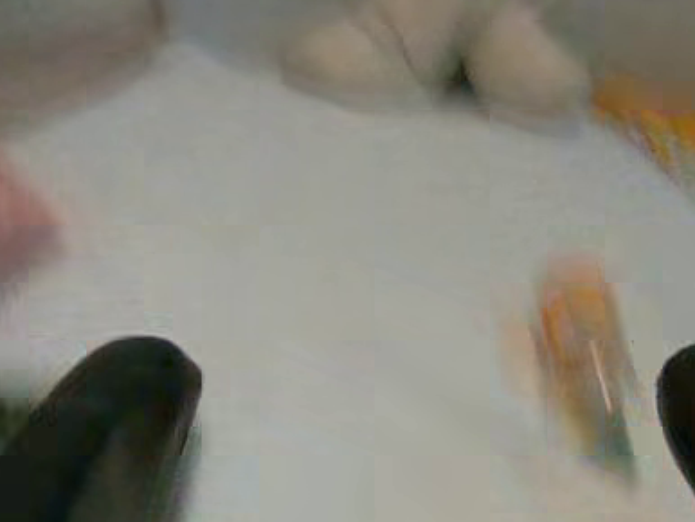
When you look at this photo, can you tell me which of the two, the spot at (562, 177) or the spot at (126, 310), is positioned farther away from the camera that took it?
spot at (562, 177)
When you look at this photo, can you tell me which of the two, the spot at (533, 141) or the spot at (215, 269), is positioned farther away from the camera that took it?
spot at (533, 141)
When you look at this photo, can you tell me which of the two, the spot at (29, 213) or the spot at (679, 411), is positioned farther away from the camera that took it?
spot at (29, 213)
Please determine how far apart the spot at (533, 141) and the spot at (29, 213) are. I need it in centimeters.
71.4
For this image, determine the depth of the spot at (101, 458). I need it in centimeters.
7.2
